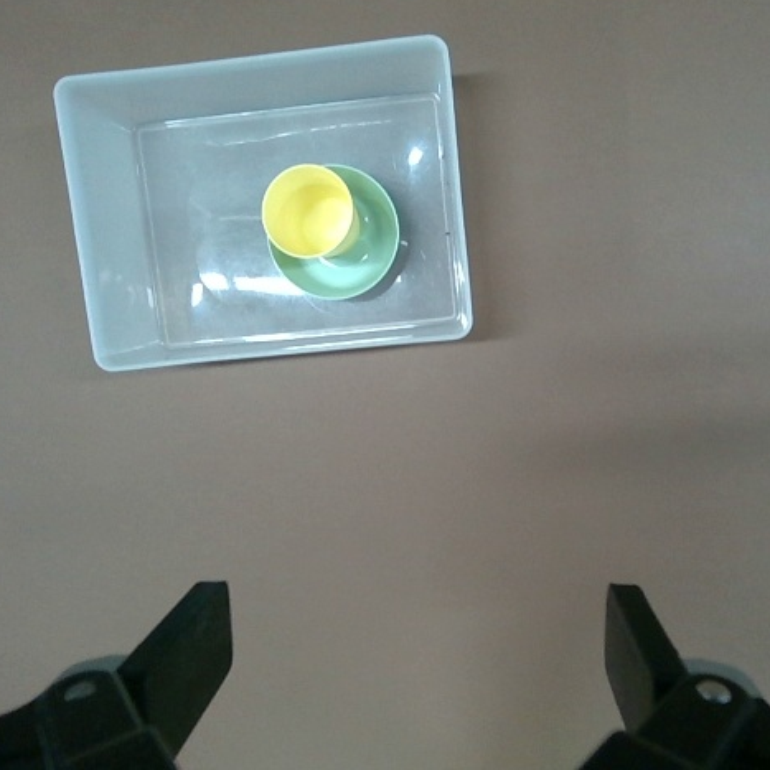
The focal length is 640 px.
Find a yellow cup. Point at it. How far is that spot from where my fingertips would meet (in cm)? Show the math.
Where the fingertips would meet: at (418, 622), depth ≈ 16.4 cm
Yellow cup: at (309, 205), depth ≈ 54.7 cm
Forward = object depth - fingertip depth = 54.7 - 16.4 = 38.3 cm
Right of the fingertips ≈ -11.8 cm
Down from the fingertips ≈ -21.3 cm
Total distance = √(forward² + right² + down²) = √(38.3² + (-11.8)² + (-21.3)²) = 45.4 cm
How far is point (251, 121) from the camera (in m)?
0.604
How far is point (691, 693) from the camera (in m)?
0.104
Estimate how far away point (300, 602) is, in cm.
65.0
